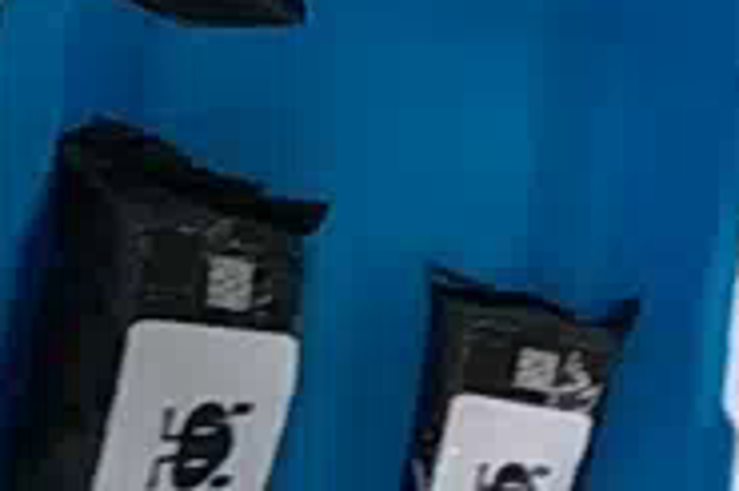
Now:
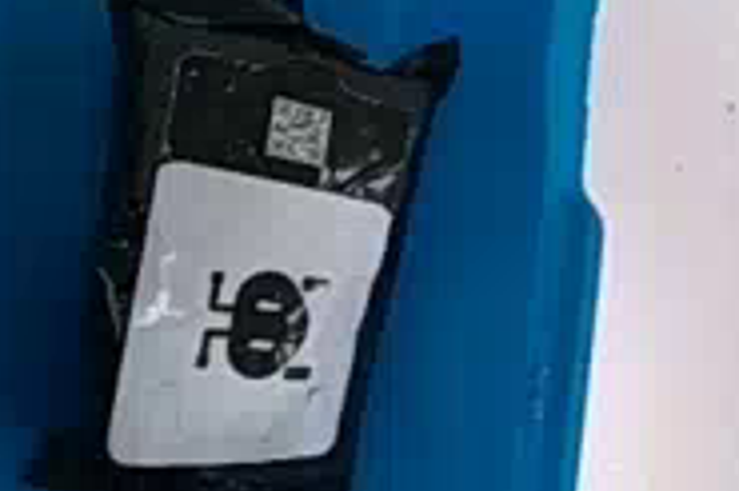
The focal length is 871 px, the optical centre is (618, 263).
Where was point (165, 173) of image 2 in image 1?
[455, 400]
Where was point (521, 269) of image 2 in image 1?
[678, 464]
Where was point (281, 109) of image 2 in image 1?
[526, 356]
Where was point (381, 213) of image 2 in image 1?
[584, 421]
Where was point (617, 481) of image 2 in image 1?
out of view
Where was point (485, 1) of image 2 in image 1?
[659, 267]
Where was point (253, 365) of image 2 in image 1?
out of view
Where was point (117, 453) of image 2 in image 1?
out of view
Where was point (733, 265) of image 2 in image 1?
out of view
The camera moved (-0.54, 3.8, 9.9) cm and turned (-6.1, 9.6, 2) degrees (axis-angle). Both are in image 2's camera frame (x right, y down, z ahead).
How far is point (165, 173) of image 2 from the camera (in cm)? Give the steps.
Same point in image 1: (455, 400)
Lens distortion: small
Corrected for the turn = (455, 400) rotated by (6.1, -9.6, -2) degrees = (304, 319)
Disparity in y = 319 - 173 = 146 px
Pixels from centre = 319 - 263 = 56 px
Depth = (focal length * move down - pixels from centre * move ahead) / disparity = (871 * 3.8 - 56 * 9.9) / 146 = (3309.8 - 554.4) / 146 = 2755.4 / 146 = 18.9 cm
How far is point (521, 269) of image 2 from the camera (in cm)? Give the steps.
Same point in image 1: (678, 464)
Lens distortion: small
Corrected for the turn = (678, 464) rotated by (6.1, -9.6, -2) degrees = (537, 369)
Disparity in y = 369 - 269 = 100 px
Pixels from centre = 369 - 263 = 106 px
Depth = (focal length * move down - pixels from centre * move ahead) / disparity = (871 * 3.8 - 106 * 9.9) / 100 = (3309.8 - 1049.4) / 100 = 2260.4 / 100 = 22.6 cm
